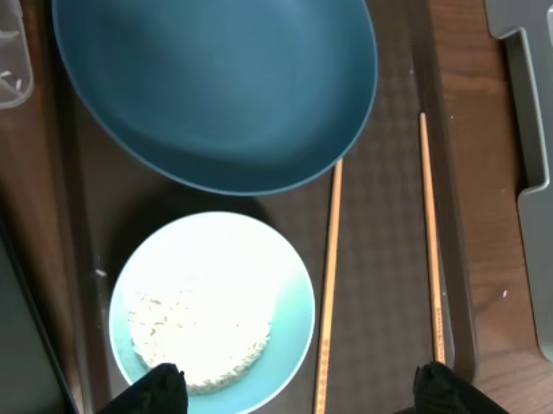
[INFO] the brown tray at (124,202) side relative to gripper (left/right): left
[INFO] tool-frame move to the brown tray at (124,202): left: 4.3 inches, down: 1.3 inches and forward: 7.4 inches
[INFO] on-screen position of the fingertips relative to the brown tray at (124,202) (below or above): below
